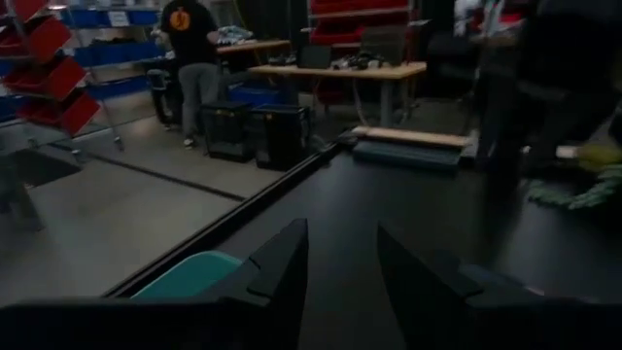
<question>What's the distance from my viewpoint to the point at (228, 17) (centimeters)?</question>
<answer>about 451.6 cm</answer>
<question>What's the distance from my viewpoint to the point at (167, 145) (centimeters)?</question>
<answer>about 361.6 cm</answer>
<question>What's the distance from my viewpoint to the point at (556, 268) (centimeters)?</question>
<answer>about 37.3 cm</answer>
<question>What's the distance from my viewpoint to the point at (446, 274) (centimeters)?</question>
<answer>about 6.6 cm</answer>
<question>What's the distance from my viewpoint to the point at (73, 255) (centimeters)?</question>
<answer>about 187.7 cm</answer>
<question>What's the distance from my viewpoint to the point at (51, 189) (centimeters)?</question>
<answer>about 274.8 cm</answer>
